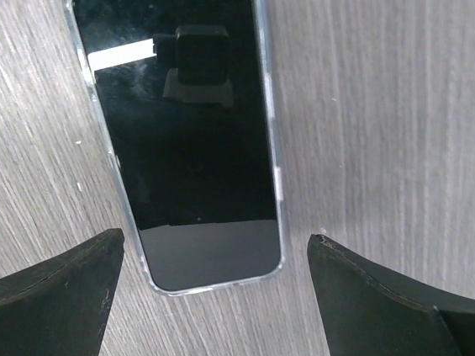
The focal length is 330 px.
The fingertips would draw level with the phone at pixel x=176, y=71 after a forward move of 1.8 inches.
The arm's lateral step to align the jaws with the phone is 0.6 inches left.
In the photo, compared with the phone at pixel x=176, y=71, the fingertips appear lower.
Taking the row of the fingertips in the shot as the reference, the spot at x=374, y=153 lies above it.
